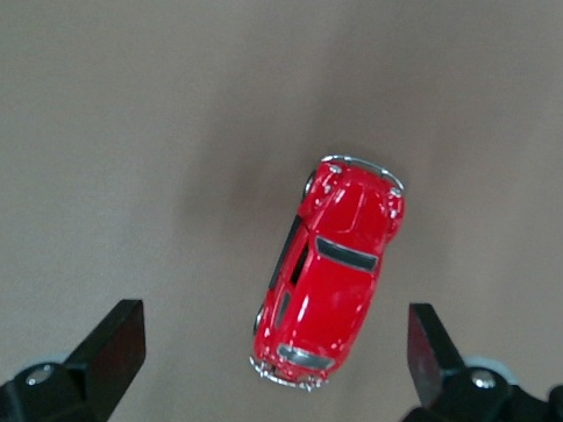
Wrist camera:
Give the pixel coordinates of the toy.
(330, 273)
